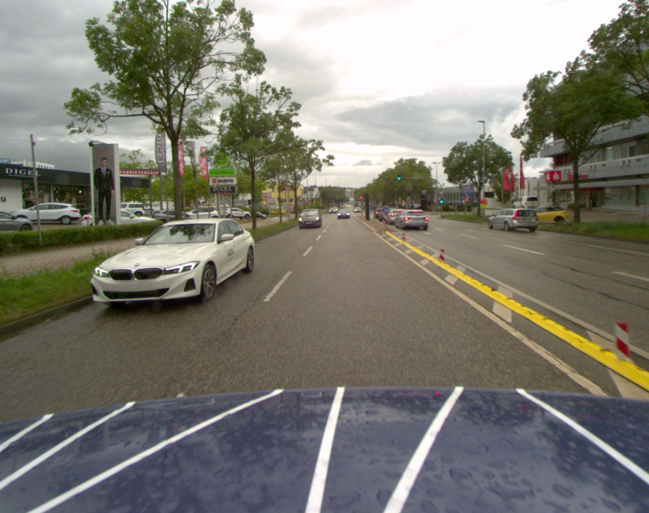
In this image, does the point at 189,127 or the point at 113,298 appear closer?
the point at 113,298

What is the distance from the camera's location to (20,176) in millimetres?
27397

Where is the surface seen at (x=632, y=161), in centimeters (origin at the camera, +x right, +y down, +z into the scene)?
(3107, -952, 3274)

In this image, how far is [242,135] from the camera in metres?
21.5

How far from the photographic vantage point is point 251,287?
316 inches

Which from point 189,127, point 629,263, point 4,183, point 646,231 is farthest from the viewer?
point 4,183

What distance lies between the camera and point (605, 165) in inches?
1504

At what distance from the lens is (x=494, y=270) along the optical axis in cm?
906

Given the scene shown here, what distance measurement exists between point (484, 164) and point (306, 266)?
31.3 meters

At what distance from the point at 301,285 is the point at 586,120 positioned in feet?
65.9

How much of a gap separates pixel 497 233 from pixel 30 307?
2238 cm

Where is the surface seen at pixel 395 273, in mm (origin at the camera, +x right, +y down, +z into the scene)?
(1790, 407, 8785)

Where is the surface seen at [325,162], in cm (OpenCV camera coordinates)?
(18, -1101, 4008)

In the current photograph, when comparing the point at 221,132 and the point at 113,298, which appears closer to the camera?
the point at 113,298

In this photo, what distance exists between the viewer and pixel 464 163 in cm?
3625

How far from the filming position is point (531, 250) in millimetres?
12788

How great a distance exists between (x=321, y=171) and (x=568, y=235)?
2732 cm

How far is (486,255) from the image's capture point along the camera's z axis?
456 inches

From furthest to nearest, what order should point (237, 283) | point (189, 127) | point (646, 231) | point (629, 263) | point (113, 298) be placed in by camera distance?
point (646, 231)
point (189, 127)
point (629, 263)
point (237, 283)
point (113, 298)

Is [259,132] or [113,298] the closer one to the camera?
[113,298]

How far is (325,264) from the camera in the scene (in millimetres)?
10704

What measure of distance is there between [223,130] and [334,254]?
35.7 feet

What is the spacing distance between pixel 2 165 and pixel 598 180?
190ft
